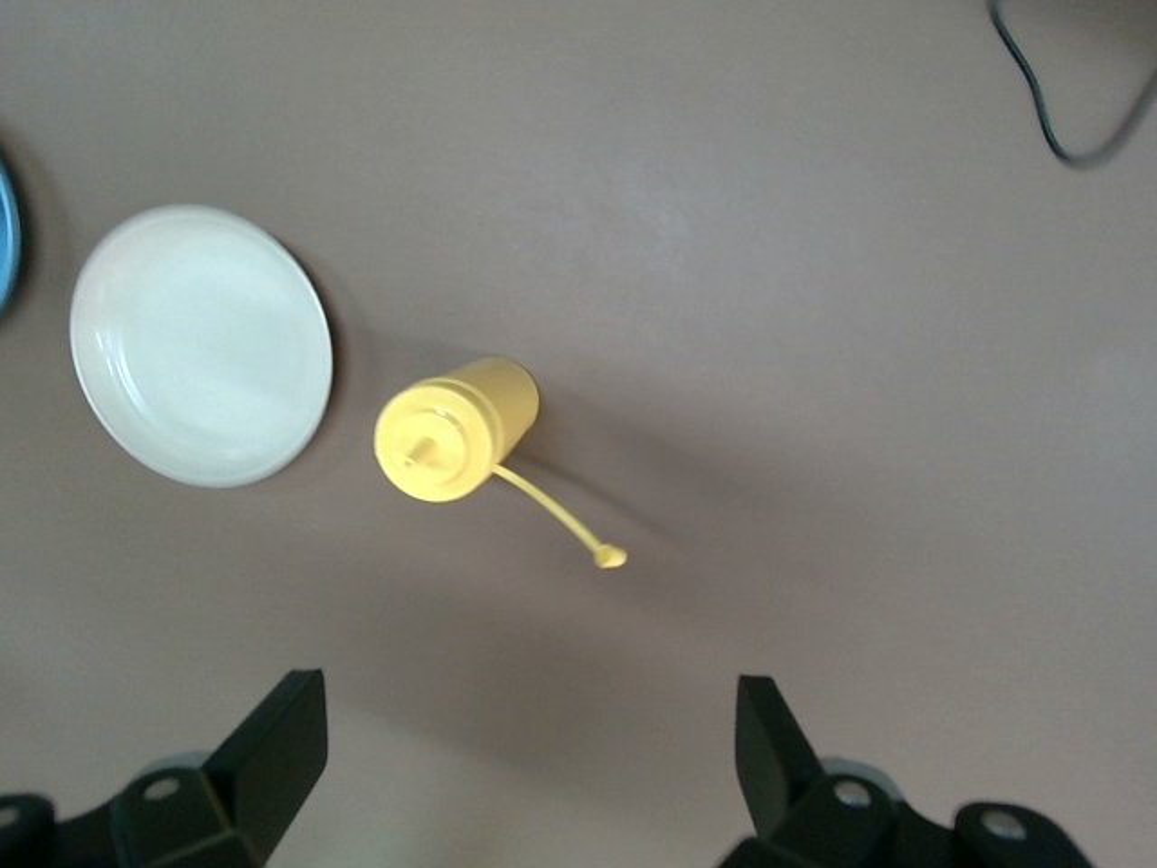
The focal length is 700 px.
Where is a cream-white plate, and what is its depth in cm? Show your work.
Position in the image: (203, 351)
Edges: (201, 207), (201, 485)
Apparent size = 485 - 207 = 278 px
Physical size ≈ 20.3 cm
Depth = focal length × physical size / apparent size = 700 × 20.3 / 278 = 51.1 cm
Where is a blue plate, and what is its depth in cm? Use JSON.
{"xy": [13, 252], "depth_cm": 50.6}
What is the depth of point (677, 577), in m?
0.53
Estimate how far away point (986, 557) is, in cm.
51.1
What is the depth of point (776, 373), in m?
0.50
